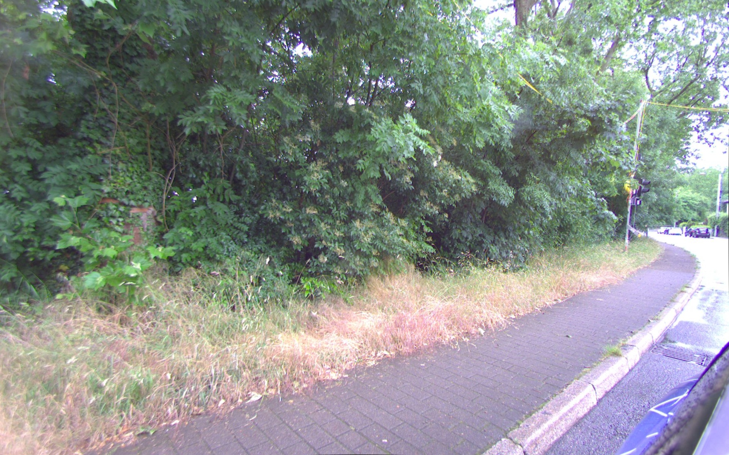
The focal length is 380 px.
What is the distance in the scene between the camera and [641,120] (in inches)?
567

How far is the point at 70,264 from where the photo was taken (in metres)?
3.72

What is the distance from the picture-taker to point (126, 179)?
13.0 ft

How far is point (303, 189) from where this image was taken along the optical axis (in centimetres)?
438

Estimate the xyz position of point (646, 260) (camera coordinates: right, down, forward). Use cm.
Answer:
(1000, 125, 1316)

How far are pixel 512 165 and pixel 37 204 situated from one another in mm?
7263

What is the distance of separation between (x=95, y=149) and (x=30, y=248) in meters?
1.08

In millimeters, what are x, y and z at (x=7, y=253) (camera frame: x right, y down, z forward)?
(-3058, 254, 3274)

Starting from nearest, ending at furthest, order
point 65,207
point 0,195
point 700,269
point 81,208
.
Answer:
point 0,195 → point 65,207 → point 81,208 → point 700,269

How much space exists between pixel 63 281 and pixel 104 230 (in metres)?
0.54

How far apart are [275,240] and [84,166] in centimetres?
242

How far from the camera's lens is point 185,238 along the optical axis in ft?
13.7

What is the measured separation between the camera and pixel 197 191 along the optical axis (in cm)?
423

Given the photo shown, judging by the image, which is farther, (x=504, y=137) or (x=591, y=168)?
(x=591, y=168)

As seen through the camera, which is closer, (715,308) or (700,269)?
(715,308)

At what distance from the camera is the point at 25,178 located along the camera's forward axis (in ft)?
11.1

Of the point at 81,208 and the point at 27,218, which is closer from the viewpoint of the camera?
the point at 27,218

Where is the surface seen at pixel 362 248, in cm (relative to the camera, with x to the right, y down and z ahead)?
(4, 33, 507)

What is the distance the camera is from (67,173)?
3439 millimetres

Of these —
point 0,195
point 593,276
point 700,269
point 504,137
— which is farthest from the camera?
point 700,269

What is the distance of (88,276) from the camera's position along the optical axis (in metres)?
2.95

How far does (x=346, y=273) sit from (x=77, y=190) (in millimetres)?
3301

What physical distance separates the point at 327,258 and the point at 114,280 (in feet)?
7.81
